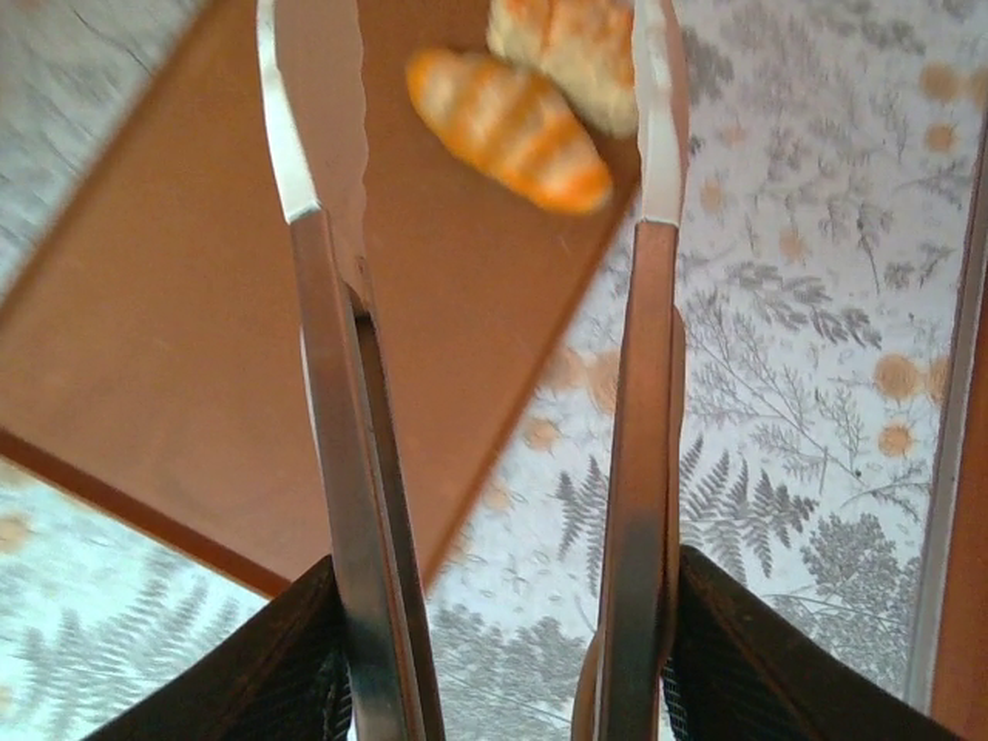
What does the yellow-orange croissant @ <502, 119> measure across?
around 6.0 cm
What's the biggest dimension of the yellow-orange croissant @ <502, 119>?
around 12.9 cm
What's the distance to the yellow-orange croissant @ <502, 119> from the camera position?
around 31.9 cm
